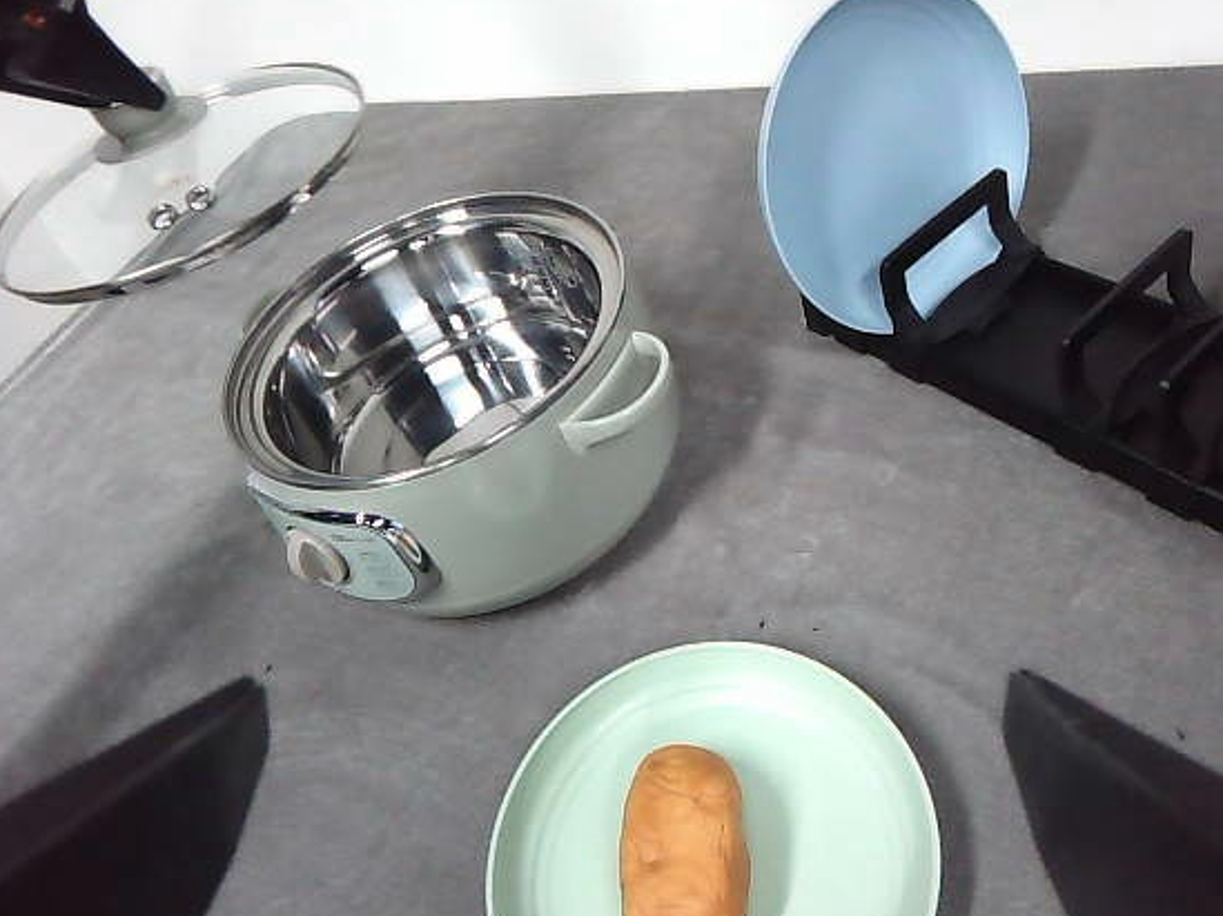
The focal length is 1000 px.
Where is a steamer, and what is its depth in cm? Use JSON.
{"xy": [451, 402], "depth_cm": 65.5}
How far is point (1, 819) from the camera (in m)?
0.087
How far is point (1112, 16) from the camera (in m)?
0.753
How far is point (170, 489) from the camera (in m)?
0.749
